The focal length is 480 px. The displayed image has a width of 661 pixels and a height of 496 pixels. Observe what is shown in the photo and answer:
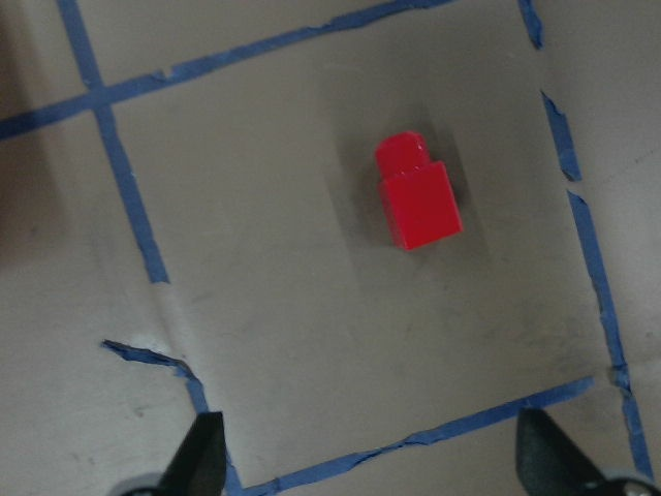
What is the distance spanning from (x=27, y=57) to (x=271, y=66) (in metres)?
0.13

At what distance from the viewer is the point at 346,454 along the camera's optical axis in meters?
0.28

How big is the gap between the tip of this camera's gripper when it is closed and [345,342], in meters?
0.11

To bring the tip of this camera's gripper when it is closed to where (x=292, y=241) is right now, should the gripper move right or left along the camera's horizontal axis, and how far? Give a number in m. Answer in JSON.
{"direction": "left", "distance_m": 0.034}

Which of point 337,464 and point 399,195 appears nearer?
point 399,195

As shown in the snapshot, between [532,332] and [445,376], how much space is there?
0.06m

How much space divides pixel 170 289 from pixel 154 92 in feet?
0.35

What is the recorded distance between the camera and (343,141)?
0.865 feet

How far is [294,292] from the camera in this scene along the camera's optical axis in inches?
10.63

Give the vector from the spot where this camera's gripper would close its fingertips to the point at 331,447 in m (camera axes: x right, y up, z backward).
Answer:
(-0.013, -0.059, -0.120)

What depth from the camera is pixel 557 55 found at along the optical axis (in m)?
0.27

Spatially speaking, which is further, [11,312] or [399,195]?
[11,312]

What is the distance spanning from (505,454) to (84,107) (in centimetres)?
30.9

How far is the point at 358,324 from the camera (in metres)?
0.27

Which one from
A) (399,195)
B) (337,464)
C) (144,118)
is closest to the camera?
(399,195)

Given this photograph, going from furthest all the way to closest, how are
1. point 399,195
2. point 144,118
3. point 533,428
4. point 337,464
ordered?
point 337,464 > point 144,118 > point 399,195 > point 533,428

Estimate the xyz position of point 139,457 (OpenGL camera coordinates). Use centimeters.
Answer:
(-11.0, -12.0, -27.4)

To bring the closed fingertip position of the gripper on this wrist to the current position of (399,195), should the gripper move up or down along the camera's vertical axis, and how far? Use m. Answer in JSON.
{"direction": "up", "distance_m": 0.083}

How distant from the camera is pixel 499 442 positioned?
0.935 ft

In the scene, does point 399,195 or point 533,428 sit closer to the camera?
point 533,428

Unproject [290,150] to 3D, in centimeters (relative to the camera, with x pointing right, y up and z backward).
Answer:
(-2.3, 5.3, -26.2)

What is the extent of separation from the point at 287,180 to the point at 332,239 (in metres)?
0.04

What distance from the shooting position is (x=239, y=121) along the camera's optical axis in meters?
0.26

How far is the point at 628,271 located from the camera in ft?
0.92

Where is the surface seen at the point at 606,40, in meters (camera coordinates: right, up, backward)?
(0.153, 0.115, -0.266)

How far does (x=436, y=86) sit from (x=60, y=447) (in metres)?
0.29

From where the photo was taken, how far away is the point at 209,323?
10.59 inches
